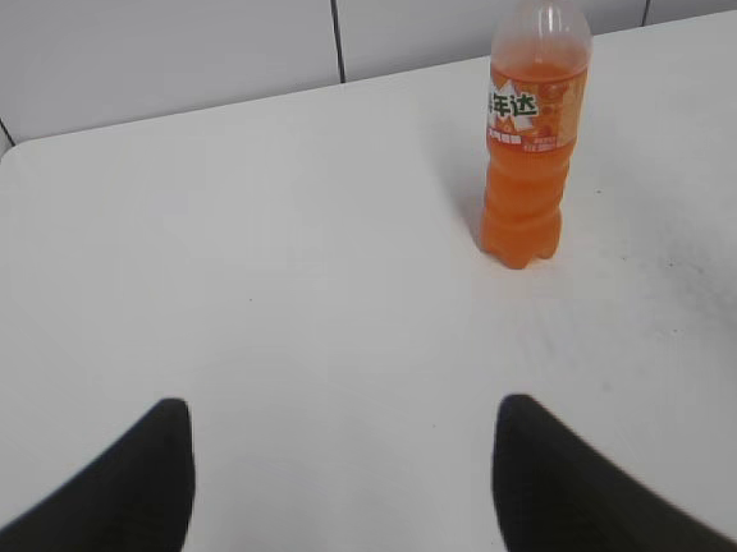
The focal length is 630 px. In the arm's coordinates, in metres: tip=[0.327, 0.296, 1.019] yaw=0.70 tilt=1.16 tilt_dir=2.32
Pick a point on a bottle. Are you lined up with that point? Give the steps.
Bottle: pixel (541, 45)
Going straight down, the gripper lands: below the picture
Gap right in the picture ≈ 0.112 m
Gap up in the picture ≈ 0.290 m
Picture right, in the arm's axes = (cos(yaw), sin(yaw)) = (cos(0.70), sin(0.70)) = (0.765, 0.644)
Picture up, in the arm's axes = (-sin(yaw), cos(yaw)) = (-0.644, 0.765)
Move = gap right × picture right + gap up × picture up = 0.112 × (0.765, 0.644) + 0.290 × (-0.644, 0.765) = (-0.101, 0.294) m
Target = tip + move = (0.327, 0.296) + (-0.101, 0.294) = (0.226, 0.590) m
Distance to move = √((-0.101)² + 0.294²) = 0.311 m
Lined up (within 0.02 m)? 0.311 ≥ 0.02, so no
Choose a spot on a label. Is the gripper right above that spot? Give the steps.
Label: pixel (534, 118)
Going straight down, the gripper lands: below the picture
Gap right in the picture ≈ 0.111 m
Gap up in the picture ≈ 0.283 m
Picture right, in the arm's axes = (cos(yaw), sin(yaw)) = (cos(0.70), sin(0.70)) = (0.765, 0.644)
Picture up, in the arm's axes = (-sin(yaw), cos(yaw)) = (-0.644, 0.765)
Move = gap right × picture right + gap up × picture up = 0.111 × (0.765, 0.644) + 0.283 × (-0.644, 0.765) = (-0.097, 0.288) m
Target = tip + move = (0.327, 0.296) + (-0.097, 0.288) = (0.230, 0.584) m
Distance to move = √((-0.097)² + 0.288²) = 0.304 m
Lined up (within 0.02 m)? 0.304 ≥ 0.02, so no
